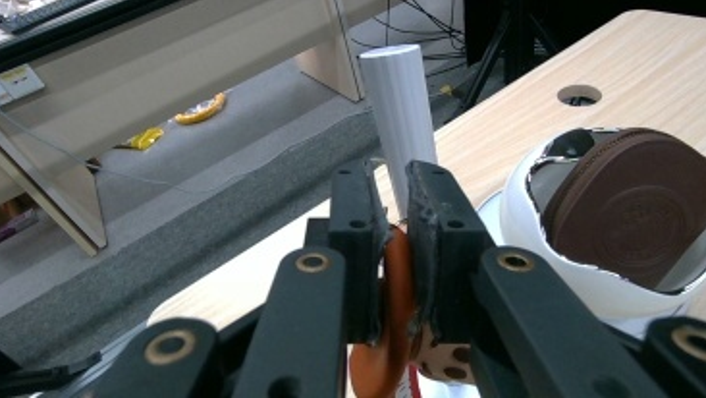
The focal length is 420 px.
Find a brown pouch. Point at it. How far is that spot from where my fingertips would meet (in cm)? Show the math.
Where the fingertips would meet: pixel (390, 194), depth: about 11.4 cm
Brown pouch: pixel (643, 194), depth: about 25.1 cm
Forward = object depth - fingertip depth = 25.1 - 11.4 = 13.7 cm
Right of the fingertips: about 16.5 cm
Down from the fingertips: about 0.9 cm
Total distance = sqrt(forward^2 + right^2 + down^2) = sqrt(13.7^2 + 16.5^2 + 0.9^2) = 21.5 cm
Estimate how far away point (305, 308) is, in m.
0.060
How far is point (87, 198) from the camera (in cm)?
167.7
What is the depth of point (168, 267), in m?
1.382
